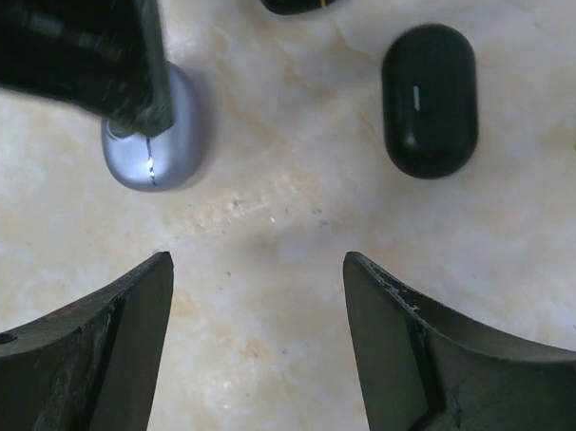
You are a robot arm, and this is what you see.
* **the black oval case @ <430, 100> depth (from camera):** 0.170 m
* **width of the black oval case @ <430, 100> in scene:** 0.039 m
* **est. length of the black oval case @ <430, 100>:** 0.066 m
